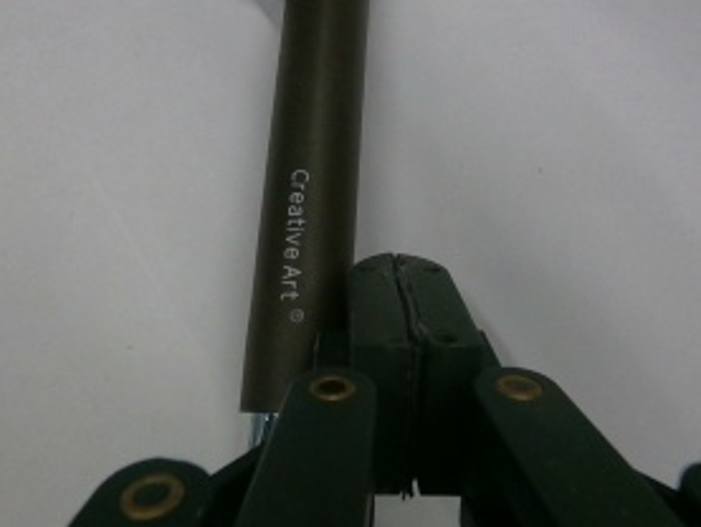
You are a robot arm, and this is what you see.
What's the distance from my viewpoint to pixel (525, 431) in inches? Answer: 2.4
I need to know if pixel (408, 442) is closer than 4 inches to the camera. Answer: yes
Let me know the depth of pixel (226, 447). Measure in inches. Answer: 4.3
How far off is pixel (697, 414) from whoever took this picture in inches? Answer: 4.5
